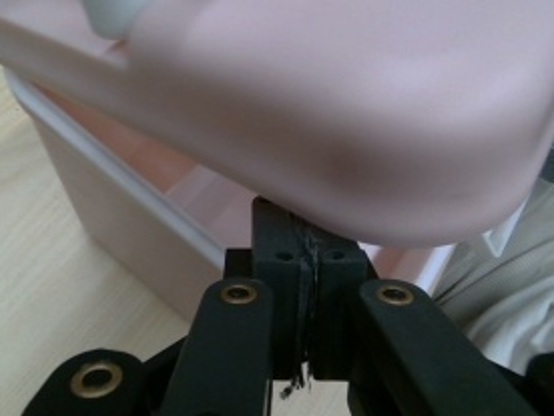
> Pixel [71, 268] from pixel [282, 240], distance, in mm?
191 mm
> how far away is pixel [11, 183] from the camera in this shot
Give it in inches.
9.8 in
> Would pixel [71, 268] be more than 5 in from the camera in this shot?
Yes
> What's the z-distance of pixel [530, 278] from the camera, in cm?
38.7 cm
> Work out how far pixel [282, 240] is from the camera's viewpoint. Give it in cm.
8.8 cm
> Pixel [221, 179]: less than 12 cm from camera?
No
